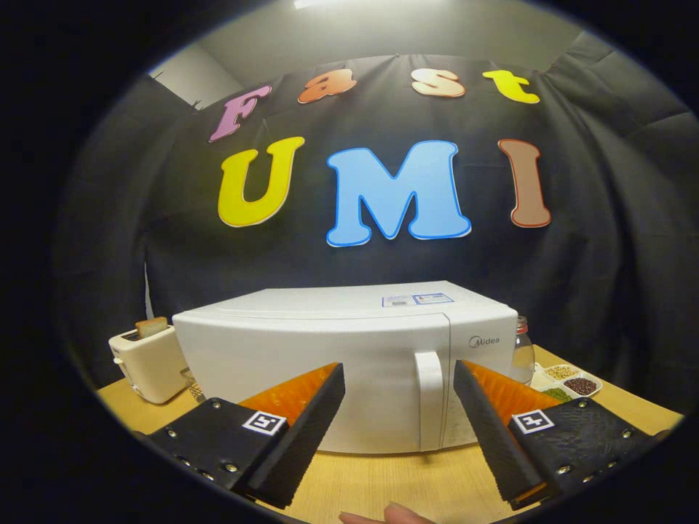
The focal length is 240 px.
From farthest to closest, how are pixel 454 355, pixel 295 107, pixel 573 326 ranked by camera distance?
1. pixel 295 107
2. pixel 573 326
3. pixel 454 355

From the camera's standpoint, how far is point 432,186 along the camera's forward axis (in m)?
0.519

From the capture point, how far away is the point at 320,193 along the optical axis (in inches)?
22.90

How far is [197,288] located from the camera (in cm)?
66.9

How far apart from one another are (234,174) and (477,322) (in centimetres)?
77.0

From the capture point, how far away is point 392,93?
571mm

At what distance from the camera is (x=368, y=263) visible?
55.3cm

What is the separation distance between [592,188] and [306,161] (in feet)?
2.819

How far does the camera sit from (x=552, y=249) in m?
0.466

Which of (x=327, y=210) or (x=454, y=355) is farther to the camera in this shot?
(x=327, y=210)

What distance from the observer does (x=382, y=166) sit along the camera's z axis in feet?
1.798

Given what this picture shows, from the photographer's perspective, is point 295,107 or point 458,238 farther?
point 295,107

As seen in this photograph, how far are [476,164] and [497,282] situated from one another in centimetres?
35.1

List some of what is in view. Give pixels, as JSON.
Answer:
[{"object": "cream toaster", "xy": [145, 364]}, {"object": "light wood-grain table", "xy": [395, 479]}, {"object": "clear glass jar", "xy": [523, 353]}, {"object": "microwave", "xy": [347, 364]}]

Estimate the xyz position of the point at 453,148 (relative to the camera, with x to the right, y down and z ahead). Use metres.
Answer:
(0.250, -0.347, 0.512)

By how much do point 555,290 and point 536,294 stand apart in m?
0.072

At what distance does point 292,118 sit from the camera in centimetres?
63.7

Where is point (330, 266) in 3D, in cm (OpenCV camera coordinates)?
(-4.7, 1.1, 57.6)
